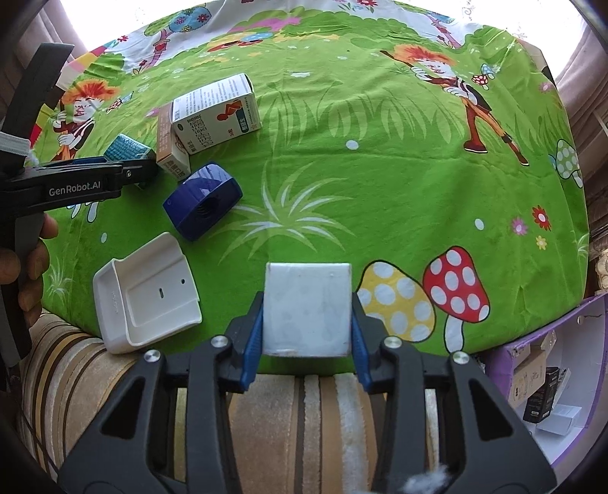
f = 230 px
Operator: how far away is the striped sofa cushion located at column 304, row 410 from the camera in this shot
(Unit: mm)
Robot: I'd say 87 millimetres.
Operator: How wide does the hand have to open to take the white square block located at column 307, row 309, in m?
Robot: 0.039 metres wide.
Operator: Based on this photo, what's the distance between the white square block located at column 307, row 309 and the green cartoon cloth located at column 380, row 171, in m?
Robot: My estimate is 0.117 metres.
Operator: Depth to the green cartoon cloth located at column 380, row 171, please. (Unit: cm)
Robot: Maybe 16.5 centimetres.
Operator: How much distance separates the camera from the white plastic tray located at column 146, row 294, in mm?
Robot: Around 134 millimetres.
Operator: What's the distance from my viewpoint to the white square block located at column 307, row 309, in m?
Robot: Close to 0.100 metres.
